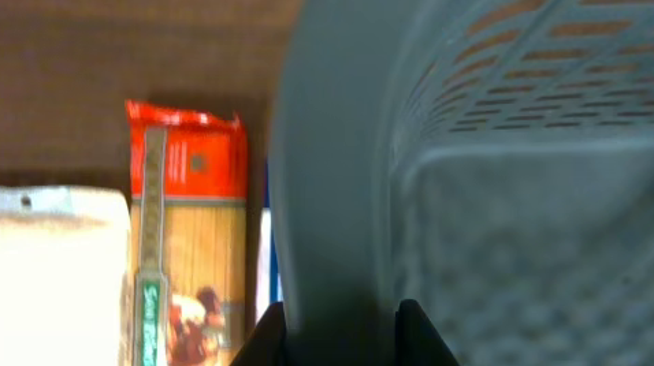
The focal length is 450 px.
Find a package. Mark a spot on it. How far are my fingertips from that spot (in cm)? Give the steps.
Where the fingertips would meet: pixel (351, 327), depth ≈ 9.5 cm
Package: pixel (188, 170), depth ≈ 32.4 cm
Forward = object depth - fingertip depth = 32.4 - 9.5 = 22.9 cm
Right of the fingertips ≈ -12.1 cm
Down from the fingertips ≈ -3.4 cm
Distance = √(forward² + right² + down²) = √(22.9² + (-12.1)² + (-3.4)²) = 26.1 cm
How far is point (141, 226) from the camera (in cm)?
32.4
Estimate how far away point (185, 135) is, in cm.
32.7
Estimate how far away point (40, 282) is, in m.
0.334
